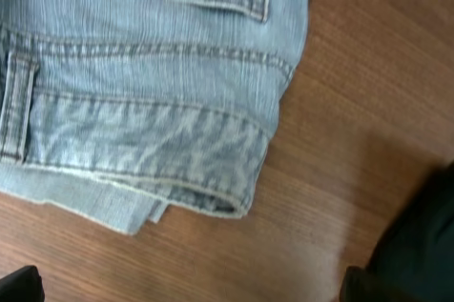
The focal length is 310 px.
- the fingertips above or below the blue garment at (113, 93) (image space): below
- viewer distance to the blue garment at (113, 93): 0.15m
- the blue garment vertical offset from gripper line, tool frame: 0.04m up
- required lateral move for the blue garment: left
